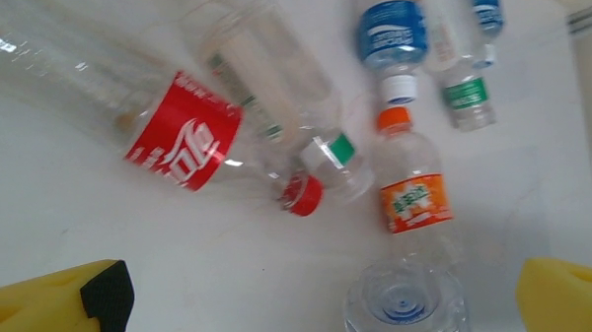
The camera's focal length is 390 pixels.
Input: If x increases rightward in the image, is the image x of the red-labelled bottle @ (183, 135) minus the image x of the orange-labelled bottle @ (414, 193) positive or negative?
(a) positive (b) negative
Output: b
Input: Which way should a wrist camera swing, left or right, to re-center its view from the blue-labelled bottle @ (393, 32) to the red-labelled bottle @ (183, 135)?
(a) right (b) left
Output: b
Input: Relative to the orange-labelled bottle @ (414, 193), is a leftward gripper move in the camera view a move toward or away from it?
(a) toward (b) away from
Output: b
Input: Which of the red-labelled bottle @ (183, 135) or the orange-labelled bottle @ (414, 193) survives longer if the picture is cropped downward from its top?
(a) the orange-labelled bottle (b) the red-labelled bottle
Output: a
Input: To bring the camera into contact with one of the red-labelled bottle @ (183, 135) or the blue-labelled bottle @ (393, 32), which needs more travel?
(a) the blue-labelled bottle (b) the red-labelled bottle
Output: a
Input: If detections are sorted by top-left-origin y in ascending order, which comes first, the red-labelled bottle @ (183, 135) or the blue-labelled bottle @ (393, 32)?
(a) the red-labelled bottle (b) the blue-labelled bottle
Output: b
